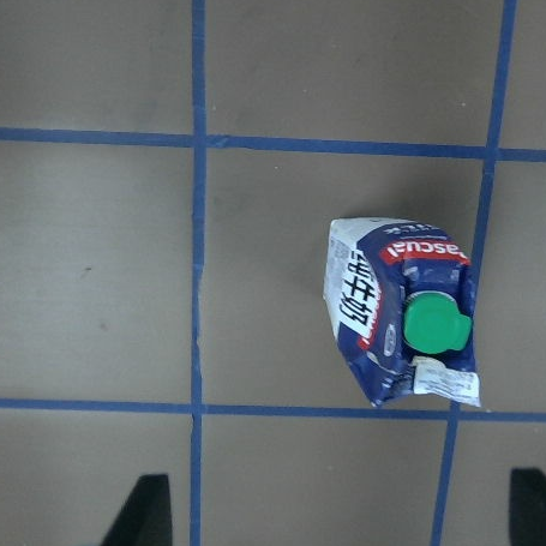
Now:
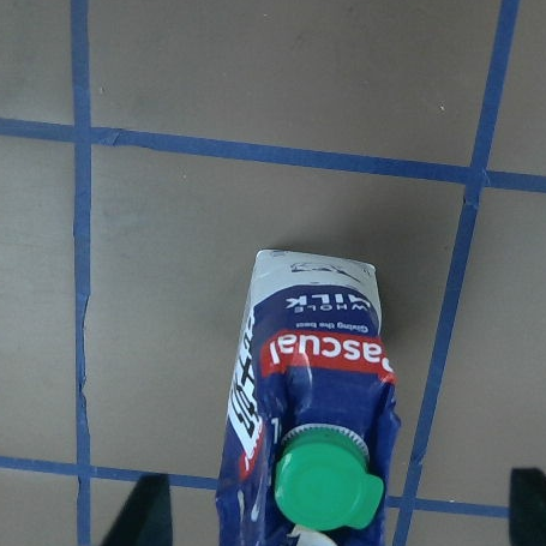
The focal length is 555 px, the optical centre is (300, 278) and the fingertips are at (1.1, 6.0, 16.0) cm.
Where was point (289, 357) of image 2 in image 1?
[402, 253]
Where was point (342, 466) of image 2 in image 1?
[444, 310]
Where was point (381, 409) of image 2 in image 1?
[463, 279]
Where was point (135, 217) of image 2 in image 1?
[238, 202]
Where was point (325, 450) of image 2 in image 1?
[433, 302]
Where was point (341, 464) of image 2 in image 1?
[443, 309]
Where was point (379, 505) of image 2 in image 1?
[469, 334]
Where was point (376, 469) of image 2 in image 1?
[464, 313]
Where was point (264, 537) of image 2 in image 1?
[400, 360]
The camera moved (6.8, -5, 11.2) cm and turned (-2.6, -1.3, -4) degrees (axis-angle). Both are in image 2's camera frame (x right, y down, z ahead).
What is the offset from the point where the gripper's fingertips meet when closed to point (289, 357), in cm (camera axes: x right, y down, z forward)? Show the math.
Match in image 1: (402, 253)
Lens distortion: small
Corrected for the turn = (402, 253) rotated by (2.6, 1.3, 4) degrees = (418, 235)
Shift in x = 418 − 289 = 129 px
Pixels from centre = 418 − 300 = 118 px
Depth = (focal length × move right − pixels from centre × move ahead) / shift = (555 × 6.8 − 118 × 11.2) / 129 = (3774 − 1321.6) / 129 = 2452.4 / 129 = 19.0 cm
Right of the camera = (x − centre x) × depth / focal length = (289 − 300) × 19.0 / 555 = -0.4 cm
Down from the camera = (y − centre y) × depth / focal length = (357 − 278) × 19.0 / 555 = 2.7 cm
Offset = (right, down, depth) − fingertips = (-0.4, 2.7, 19.0) − (1.1, 6.0, 16.0) = (-1.5, -3.3, 3.0) cm
Between the fingers? no
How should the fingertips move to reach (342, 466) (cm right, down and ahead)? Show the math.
Match in image 1: (444, 310)
Lens distortion: small
Corrected for the turn = (444, 310) rotated by (2.6, 1.3, 4) degrees = (455, 295)
Shift in y = 295 − 466 = -171 px
Pixels from centre = 295 − 278 = 17 px
Depth = (focal length × move down − pixels from centre × move ahead) / shift = (555 × (-5) − 17 × 11.2) / (-171) = (-2775 − 190.4) / (-171) = -2965.4 / (-171) = 17.3 cm
Right of the camera = (x − centre x) × depth / focal length = (342 − 300) × 17.3 / 555 = 1.3 cm
Down from the camera = (y − centre y) × depth / focal length = (466 − 278) × 17.3 / 555 = 5.9 cm
Offset = (right, down, depth) − fingertips = (1.3, 5.9, 17.3) − (1.1, 6.0, 16.0) = (0.2, -0.1, 1.3) cm
Between the fingers? maybe
